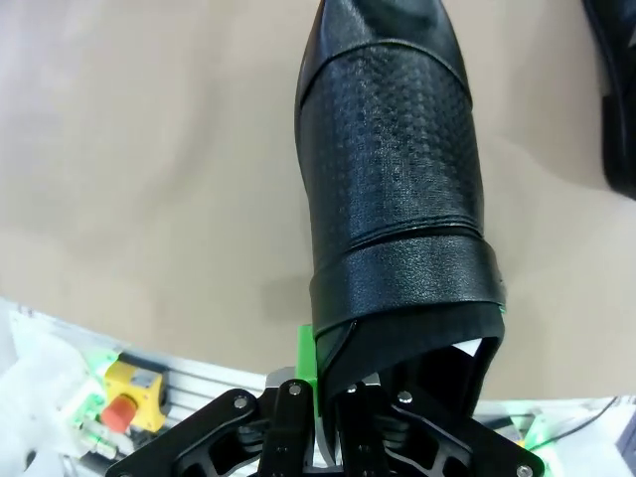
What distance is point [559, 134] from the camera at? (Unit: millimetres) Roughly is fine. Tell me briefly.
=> 204 mm or so.
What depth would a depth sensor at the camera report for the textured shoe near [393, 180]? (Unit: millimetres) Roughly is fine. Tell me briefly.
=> Estimated at 114 mm.
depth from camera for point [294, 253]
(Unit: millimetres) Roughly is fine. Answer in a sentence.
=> It's about 239 mm away.
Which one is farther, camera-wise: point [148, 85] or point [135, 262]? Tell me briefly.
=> Farther: point [135, 262]
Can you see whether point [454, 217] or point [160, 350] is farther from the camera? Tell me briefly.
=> Farther: point [160, 350]
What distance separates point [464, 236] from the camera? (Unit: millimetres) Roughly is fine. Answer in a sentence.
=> Its depth is about 108 mm.
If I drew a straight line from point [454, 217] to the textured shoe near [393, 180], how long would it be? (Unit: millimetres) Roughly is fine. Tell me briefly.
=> About 23 mm.
